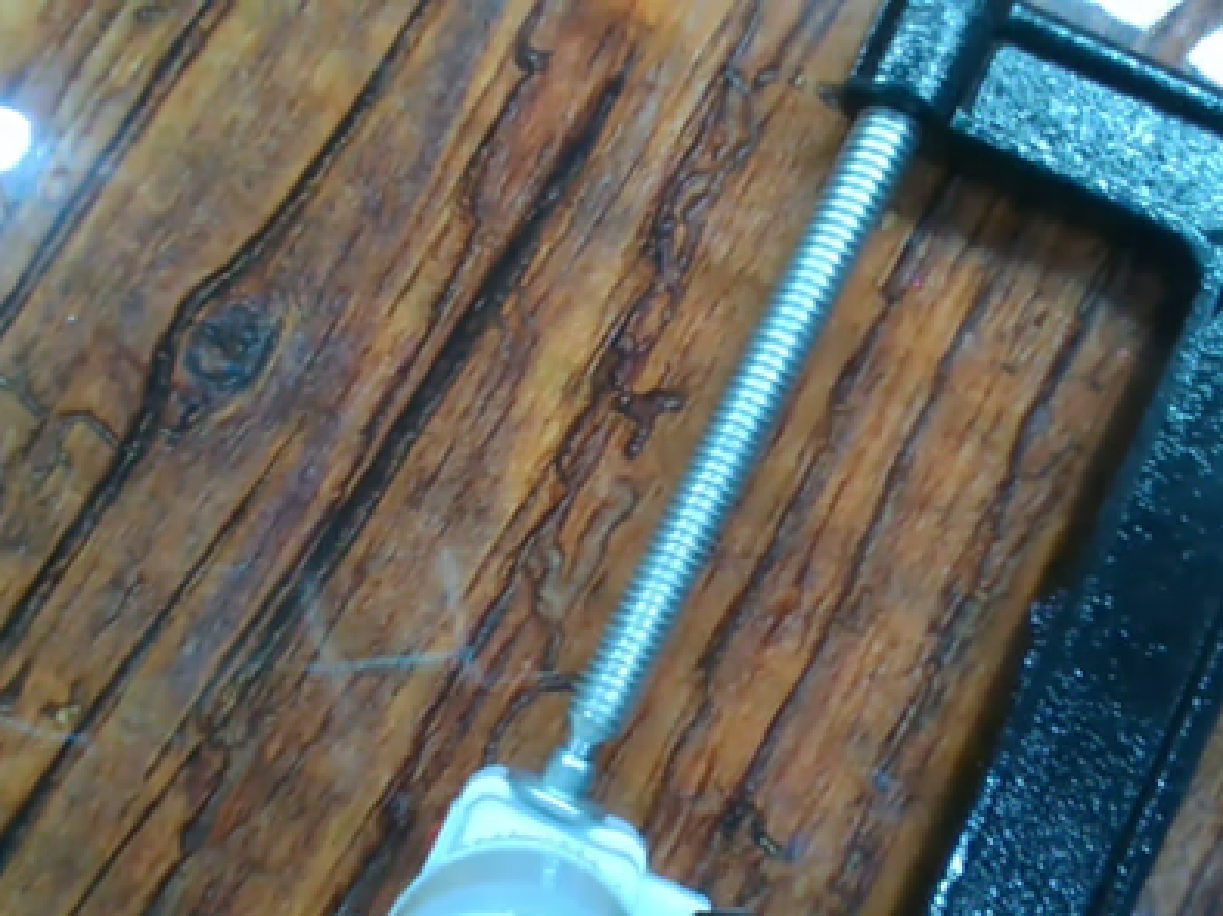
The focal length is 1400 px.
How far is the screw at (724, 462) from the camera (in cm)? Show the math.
Actual span ≈ 17.1 cm
Opposite edges: (564, 793), (895, 112)
Span in pixels = √((895 - 564)² + (793 - 112)²) = 757 px
Distance = focal length × actual span / span in pixels = 1400 × 17.1 / 757 = 31.6 cm
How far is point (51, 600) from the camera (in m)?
0.339
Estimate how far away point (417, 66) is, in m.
0.343
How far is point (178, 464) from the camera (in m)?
0.339
